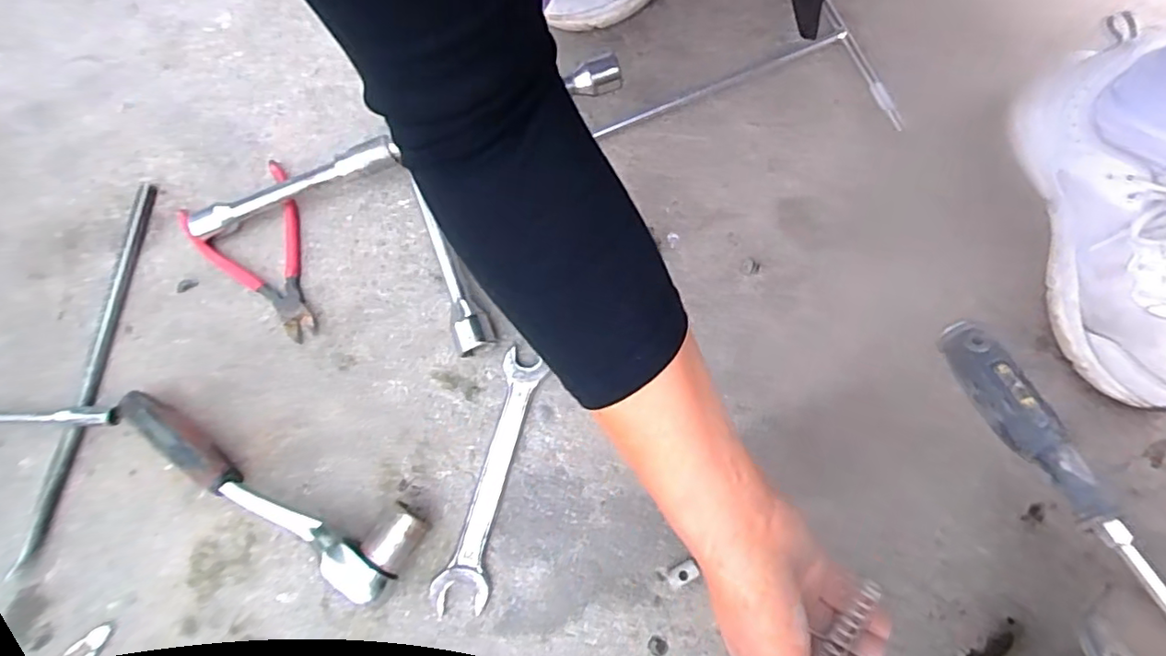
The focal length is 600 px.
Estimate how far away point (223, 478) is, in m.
0.402
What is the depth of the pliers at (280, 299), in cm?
47.1
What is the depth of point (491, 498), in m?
0.426
